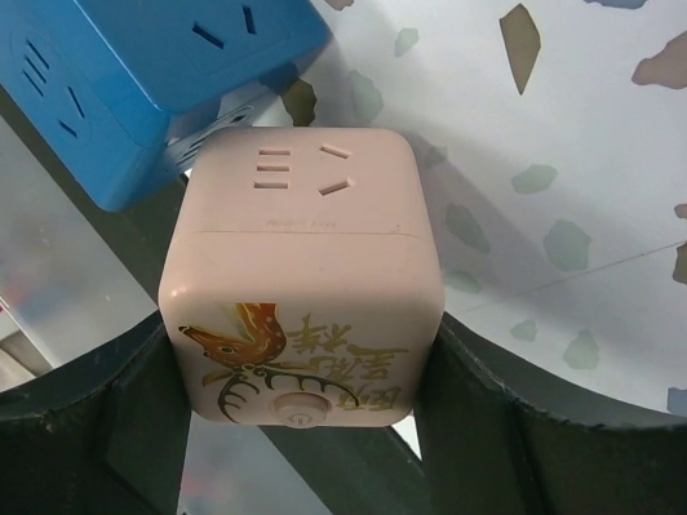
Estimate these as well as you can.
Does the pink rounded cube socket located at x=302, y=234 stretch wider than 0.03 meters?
yes
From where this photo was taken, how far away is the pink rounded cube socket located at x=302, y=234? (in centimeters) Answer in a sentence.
The pink rounded cube socket located at x=302, y=234 appears at a camera distance of 10.2 centimeters.
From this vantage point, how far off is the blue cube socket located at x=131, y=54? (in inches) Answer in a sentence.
Relative to the camera, the blue cube socket located at x=131, y=54 sits at a depth of 4.0 inches.
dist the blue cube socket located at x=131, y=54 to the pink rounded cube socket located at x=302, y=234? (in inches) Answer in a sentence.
As the crow flies, the blue cube socket located at x=131, y=54 to the pink rounded cube socket located at x=302, y=234 is 2.0 inches.
